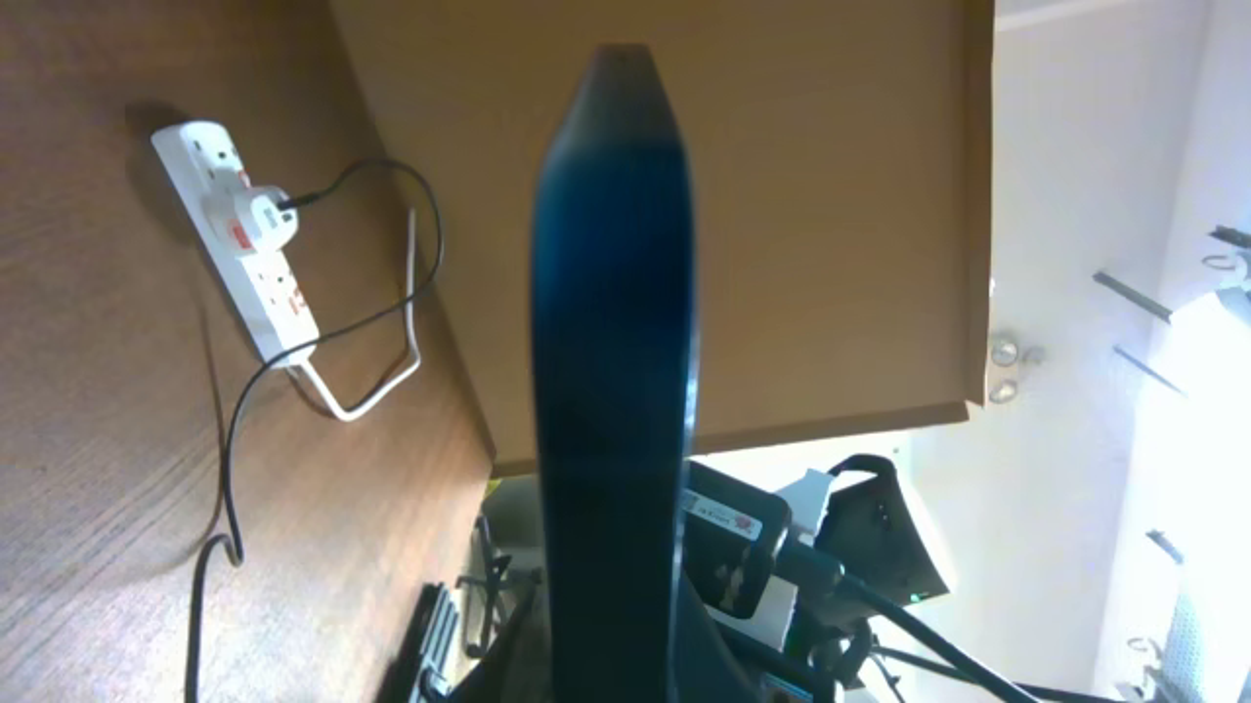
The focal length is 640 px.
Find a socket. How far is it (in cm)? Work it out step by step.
Location: (192, 145)
Edges: (183, 123), (294, 345)
Size in pixels = sqrt((294 - 183)**2 + (345 - 123)**2) = 248 px
True size ~ 19.3 cm
Distance = focal length * true size / size in pixels = 640 * 19.3 / 248 = 49.8 cm
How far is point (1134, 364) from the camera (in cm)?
257.7
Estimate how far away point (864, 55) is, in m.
0.779
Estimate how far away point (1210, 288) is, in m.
2.218
